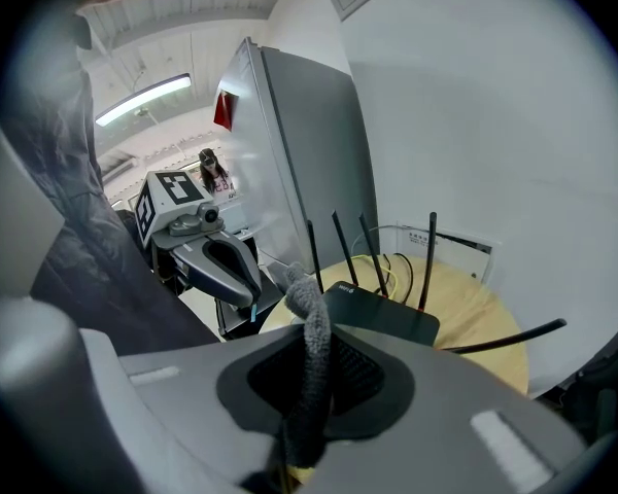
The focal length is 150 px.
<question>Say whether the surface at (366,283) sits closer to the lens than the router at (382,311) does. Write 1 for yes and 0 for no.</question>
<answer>0</answer>
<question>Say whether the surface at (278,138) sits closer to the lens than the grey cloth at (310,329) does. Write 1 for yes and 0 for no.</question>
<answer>0</answer>
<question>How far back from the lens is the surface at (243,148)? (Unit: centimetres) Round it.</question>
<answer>52cm</answer>
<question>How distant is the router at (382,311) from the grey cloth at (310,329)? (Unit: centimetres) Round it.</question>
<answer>24cm</answer>
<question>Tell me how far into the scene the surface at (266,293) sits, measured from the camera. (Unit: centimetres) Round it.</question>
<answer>87cm</answer>
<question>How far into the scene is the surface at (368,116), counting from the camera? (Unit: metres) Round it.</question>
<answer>0.42m</answer>
